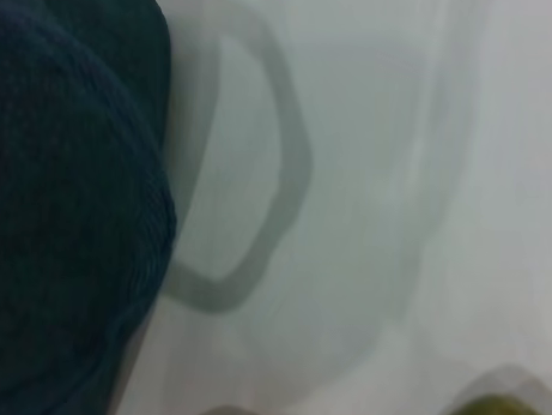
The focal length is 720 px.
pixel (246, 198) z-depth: 30.0 centimeters.
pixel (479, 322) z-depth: 23.8 centimeters.
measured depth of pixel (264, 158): 29.8 centimeters.
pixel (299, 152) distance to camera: 28.9 centimeters.
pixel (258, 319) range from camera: 28.6 centimeters.
